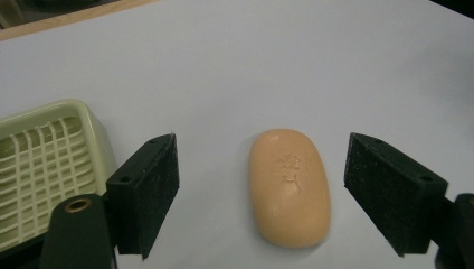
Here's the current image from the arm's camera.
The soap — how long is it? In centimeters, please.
about 8.9 centimeters
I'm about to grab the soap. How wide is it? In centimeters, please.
about 5.6 centimeters
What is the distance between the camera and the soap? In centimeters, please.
about 16.6 centimeters
